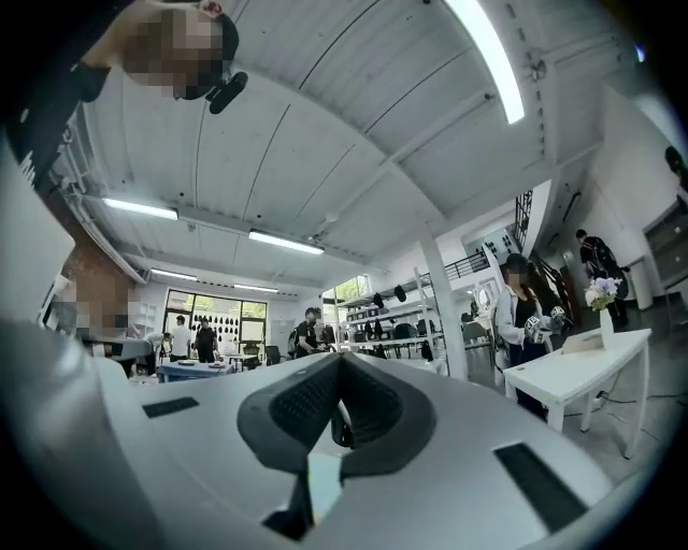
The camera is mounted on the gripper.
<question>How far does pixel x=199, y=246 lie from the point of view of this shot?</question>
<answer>2.65 metres.</answer>
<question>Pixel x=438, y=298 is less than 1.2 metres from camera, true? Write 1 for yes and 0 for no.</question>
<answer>0</answer>
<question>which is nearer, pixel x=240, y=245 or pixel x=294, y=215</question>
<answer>Pixel x=294, y=215.</answer>
